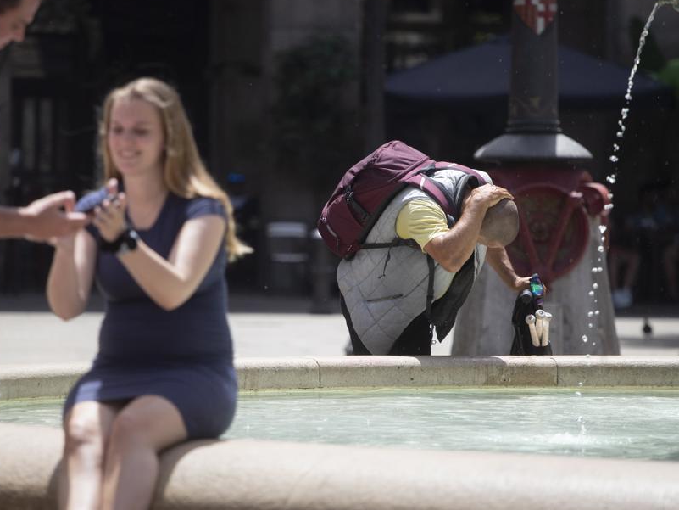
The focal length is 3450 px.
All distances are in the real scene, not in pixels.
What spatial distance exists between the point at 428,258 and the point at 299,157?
2899cm

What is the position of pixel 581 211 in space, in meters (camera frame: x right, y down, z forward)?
(1.32, -0.24, 18.78)

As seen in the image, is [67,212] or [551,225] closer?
[67,212]

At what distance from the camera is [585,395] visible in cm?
1427

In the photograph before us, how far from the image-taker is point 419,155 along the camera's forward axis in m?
14.0

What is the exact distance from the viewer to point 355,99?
1726 inches

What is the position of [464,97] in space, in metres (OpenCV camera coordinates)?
(1.27, -1.61, 35.24)

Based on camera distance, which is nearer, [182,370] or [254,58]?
[182,370]

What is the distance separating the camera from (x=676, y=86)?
123 feet

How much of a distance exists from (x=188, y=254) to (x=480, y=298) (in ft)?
32.5

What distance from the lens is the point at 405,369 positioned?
44.9 feet

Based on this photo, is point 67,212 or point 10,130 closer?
point 67,212

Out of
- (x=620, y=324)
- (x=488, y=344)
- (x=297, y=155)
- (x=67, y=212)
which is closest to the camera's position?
(x=67, y=212)

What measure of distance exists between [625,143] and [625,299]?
8.63m

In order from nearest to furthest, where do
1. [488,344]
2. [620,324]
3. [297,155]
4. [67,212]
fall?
1. [67,212]
2. [488,344]
3. [620,324]
4. [297,155]

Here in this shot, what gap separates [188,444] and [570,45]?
129 ft

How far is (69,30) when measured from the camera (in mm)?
46221

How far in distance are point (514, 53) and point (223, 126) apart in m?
26.9

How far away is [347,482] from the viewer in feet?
24.7

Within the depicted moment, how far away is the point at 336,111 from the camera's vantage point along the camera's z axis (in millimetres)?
43223

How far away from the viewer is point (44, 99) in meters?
47.7

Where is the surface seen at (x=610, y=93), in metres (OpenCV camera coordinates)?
(2.79, -1.66, 35.50)

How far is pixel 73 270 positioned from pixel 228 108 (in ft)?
123
